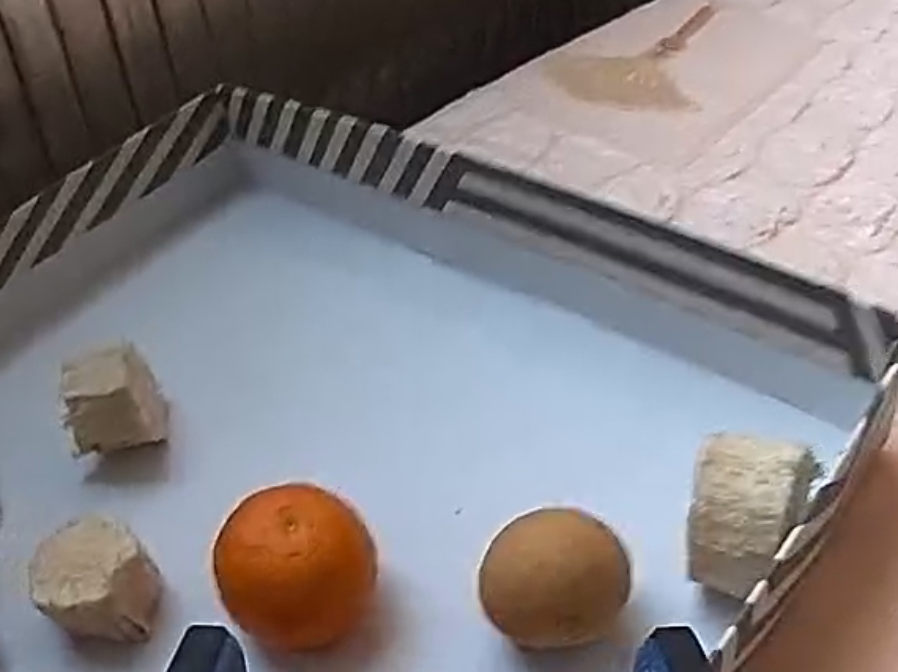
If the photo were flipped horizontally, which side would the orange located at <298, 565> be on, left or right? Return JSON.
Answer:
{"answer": "right"}
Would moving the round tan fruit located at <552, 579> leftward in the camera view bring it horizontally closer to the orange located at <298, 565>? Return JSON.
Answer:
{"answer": "yes"}
